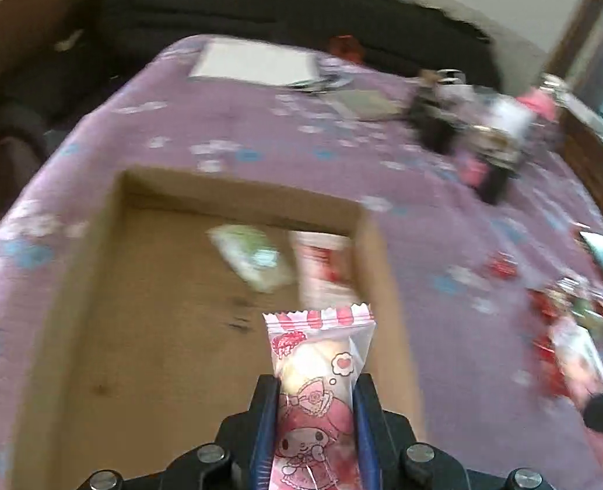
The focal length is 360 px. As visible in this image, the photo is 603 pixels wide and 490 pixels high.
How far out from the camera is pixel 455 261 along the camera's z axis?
1.077 feet

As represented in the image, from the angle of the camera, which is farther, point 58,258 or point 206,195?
point 206,195

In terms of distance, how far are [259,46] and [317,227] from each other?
481 mm

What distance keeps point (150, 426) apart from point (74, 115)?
3.966 feet

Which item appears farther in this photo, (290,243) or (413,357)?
(290,243)

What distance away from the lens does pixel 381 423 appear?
0.274ft

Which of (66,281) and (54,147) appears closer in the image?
(66,281)

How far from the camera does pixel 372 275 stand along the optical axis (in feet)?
0.851

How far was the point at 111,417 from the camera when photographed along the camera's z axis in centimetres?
16.1

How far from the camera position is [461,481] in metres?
0.057

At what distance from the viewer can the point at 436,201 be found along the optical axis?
1.266 ft

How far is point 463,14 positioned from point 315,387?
1.928 meters

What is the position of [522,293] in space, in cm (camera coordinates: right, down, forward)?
(23.4, 4.5, 32.8)

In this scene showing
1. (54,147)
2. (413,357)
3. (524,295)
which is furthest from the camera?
(54,147)

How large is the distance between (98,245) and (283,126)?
26.7cm

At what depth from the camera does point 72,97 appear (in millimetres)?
985

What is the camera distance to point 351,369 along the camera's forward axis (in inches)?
4.38

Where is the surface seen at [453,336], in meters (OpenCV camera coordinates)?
(0.123, 0.071, 0.265)

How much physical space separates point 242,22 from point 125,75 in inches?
20.36

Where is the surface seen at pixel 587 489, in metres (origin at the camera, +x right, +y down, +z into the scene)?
(0.253, 0.203, 0.183)

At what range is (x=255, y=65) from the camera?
1.760ft

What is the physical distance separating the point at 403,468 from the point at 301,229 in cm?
23.5

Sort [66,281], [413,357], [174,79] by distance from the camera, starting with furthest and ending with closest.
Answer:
[174,79], [413,357], [66,281]
